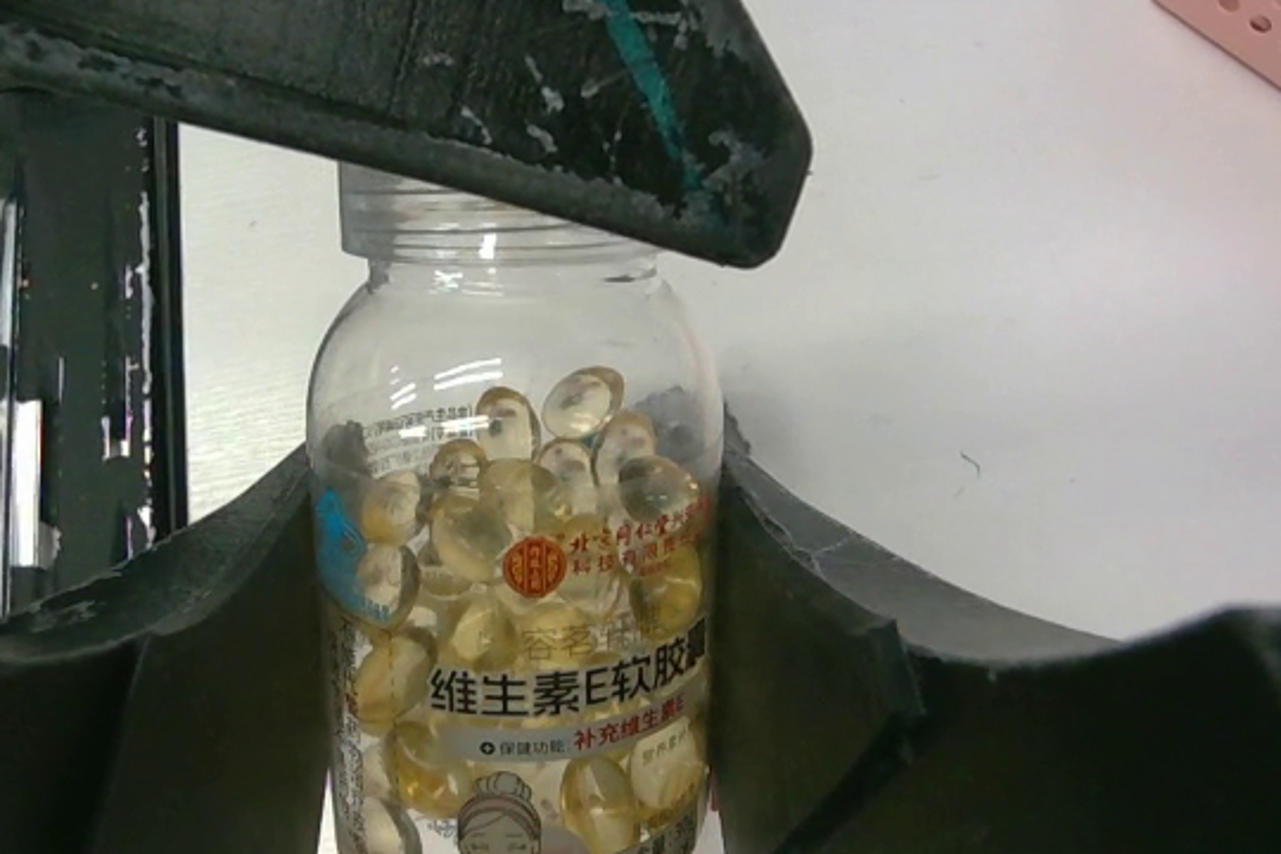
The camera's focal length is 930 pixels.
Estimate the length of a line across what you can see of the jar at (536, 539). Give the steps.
Physical size ≈ 4.4 cm
Edge pixels: (315, 531), (711, 547)
Size in pixels = sqrt((711 - 315)^2 + (547 - 531)^2) = 396 px
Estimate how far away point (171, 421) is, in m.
0.383
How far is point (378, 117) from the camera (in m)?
0.070
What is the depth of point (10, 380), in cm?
39.0
